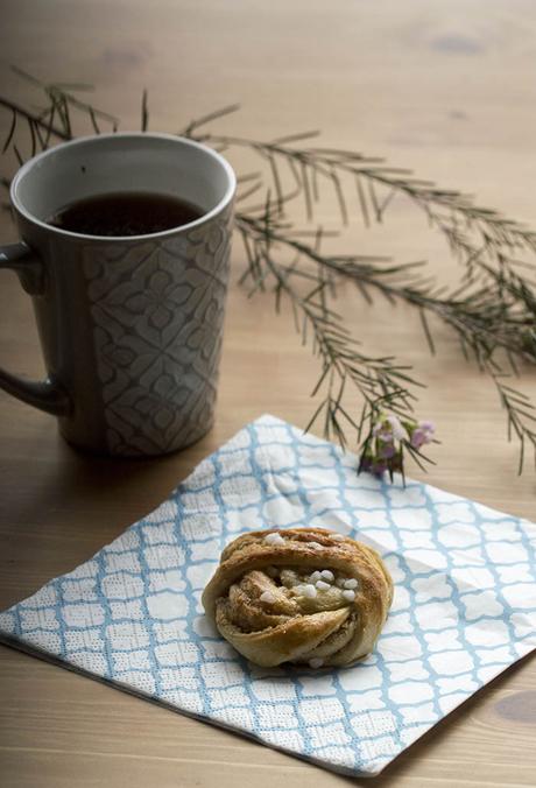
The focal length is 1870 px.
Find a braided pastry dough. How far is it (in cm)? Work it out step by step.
Pixel: (298, 596)
Opposite edges: (203, 593), (389, 603)
Apparent span = √((389 − 203)² + (603 − 593)²) = 186 px
True span ≈ 7.3 cm
Depth = focal length × true span / apparent span = 1870 × 7.3 / 186 = 73.4 cm
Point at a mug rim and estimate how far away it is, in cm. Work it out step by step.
Pixel: (124, 134)
Opposite edges: (9, 190), (235, 181)
Apparent span = √((235 − 9)² + (190 − 181)²) = 226 px
True span ≈ 9.5 cm
Depth = focal length × true span / apparent span = 1870 × 9.5 / 226 = 78.6 cm
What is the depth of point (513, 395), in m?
0.876
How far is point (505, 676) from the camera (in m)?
0.735
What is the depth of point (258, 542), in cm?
76.0
